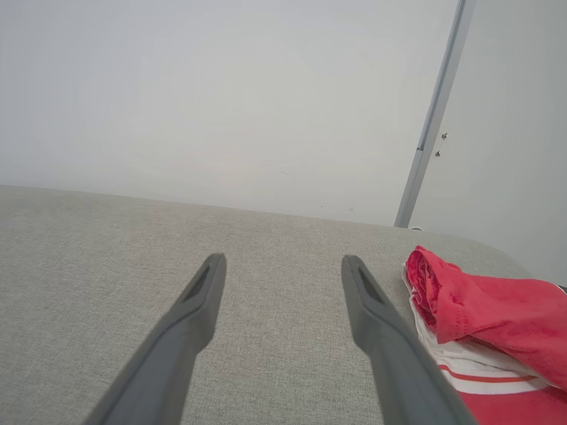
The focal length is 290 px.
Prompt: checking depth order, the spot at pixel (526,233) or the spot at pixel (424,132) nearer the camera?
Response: spot at pixel (424,132)

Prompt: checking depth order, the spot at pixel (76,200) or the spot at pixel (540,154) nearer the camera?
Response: spot at pixel (76,200)

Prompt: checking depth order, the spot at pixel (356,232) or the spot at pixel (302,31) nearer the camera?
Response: spot at pixel (356,232)

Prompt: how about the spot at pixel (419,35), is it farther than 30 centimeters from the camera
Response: yes

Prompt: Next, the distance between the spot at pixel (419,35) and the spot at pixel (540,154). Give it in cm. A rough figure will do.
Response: 40

